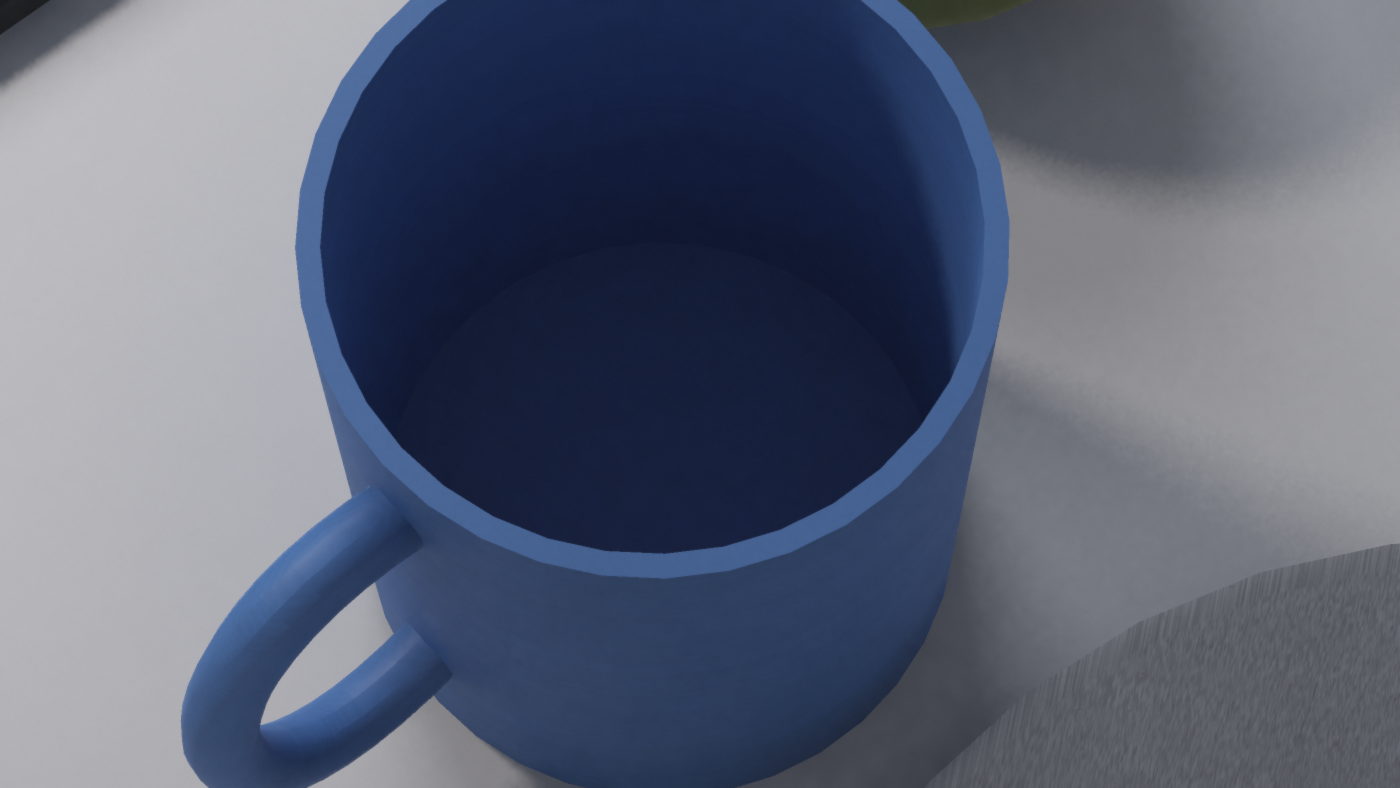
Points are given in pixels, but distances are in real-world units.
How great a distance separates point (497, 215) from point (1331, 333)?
0.126 m

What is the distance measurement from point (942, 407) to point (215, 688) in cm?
9.5

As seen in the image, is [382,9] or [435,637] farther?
[382,9]

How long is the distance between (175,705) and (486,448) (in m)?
0.058

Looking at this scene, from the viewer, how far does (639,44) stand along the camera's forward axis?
21.54 inches

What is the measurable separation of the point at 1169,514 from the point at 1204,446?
12mm

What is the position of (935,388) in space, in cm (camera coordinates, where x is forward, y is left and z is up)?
(58.6, -3.3, 0.1)

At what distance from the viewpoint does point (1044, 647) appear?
0.601 meters

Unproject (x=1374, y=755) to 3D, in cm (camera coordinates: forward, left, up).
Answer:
(58.5, -9.4, -5.1)

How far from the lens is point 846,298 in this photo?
60.8cm

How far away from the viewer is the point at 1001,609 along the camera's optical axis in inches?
23.74

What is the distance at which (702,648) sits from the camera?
1.705 feet

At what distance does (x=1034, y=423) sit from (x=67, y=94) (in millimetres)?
153

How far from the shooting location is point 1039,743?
0.581 m

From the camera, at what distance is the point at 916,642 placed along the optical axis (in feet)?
1.942

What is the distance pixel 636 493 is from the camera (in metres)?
0.604

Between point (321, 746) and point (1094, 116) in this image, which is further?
point (1094, 116)

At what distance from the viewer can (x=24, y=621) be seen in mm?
602

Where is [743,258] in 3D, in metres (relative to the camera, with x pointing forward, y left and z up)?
(0.616, -0.006, 0.020)

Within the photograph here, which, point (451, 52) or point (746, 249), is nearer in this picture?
point (451, 52)

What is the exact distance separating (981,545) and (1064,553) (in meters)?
0.012
